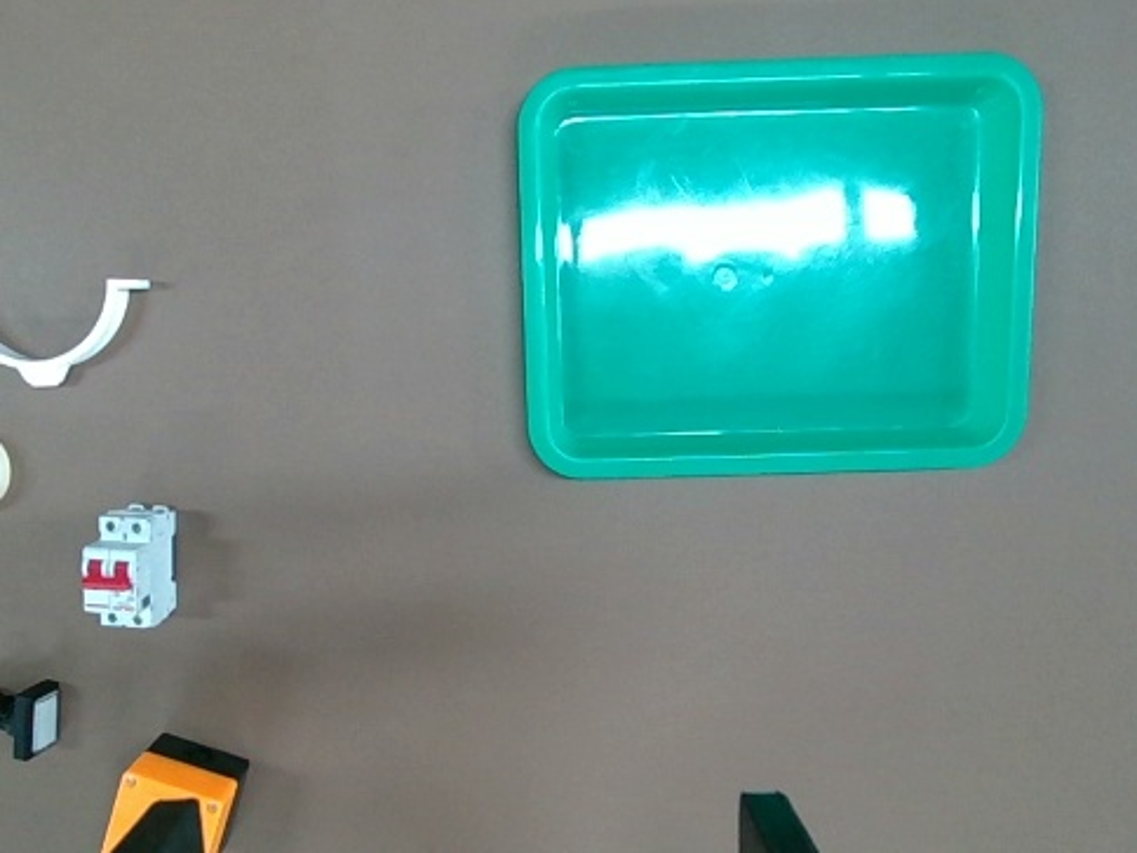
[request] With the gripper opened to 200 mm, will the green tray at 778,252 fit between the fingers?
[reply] no
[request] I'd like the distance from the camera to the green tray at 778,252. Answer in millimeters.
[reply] 615 mm
